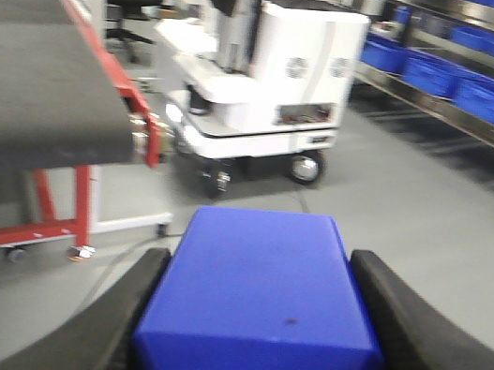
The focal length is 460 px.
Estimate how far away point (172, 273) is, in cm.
10.3
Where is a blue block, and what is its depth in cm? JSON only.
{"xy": [255, 322], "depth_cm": 8.9}
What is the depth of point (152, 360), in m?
0.08
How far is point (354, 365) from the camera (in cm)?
8.5
